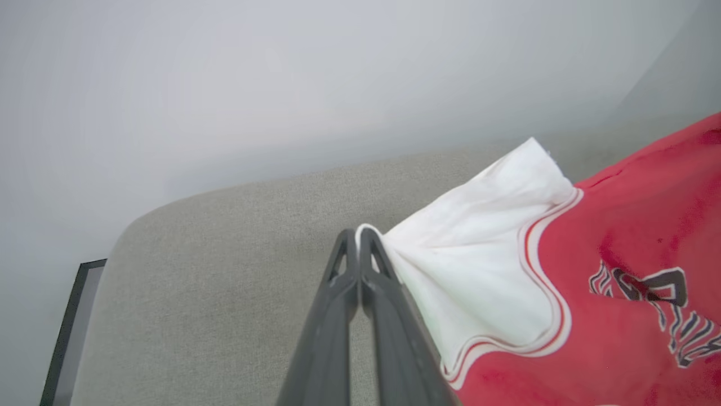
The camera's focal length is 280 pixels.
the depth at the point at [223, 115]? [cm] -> 46.2 centimetres
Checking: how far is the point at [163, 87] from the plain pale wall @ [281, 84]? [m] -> 0.176 metres
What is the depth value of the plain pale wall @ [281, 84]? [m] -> 0.435 metres
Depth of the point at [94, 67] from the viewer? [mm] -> 370 millimetres
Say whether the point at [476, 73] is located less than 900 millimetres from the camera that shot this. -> yes
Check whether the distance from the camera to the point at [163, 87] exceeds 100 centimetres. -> no
